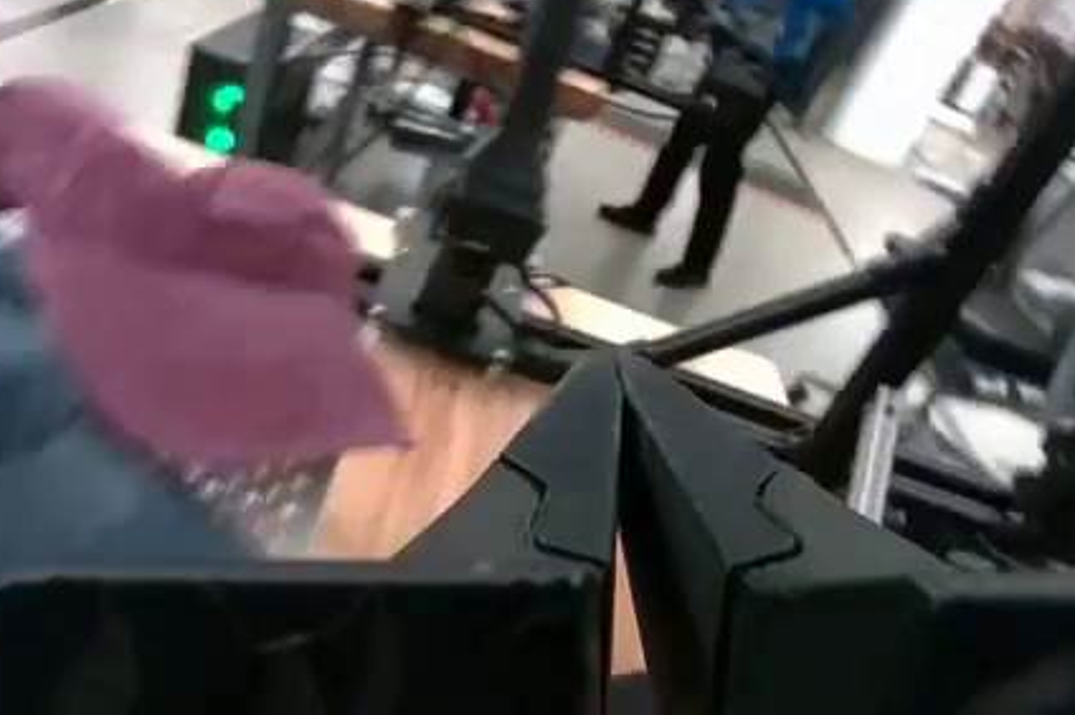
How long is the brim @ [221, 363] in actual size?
Approximately 0.123 metres.

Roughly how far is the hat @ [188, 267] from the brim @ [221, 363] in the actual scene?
Approximately 0.042 metres.

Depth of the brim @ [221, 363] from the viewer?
Approximately 0.295 metres.

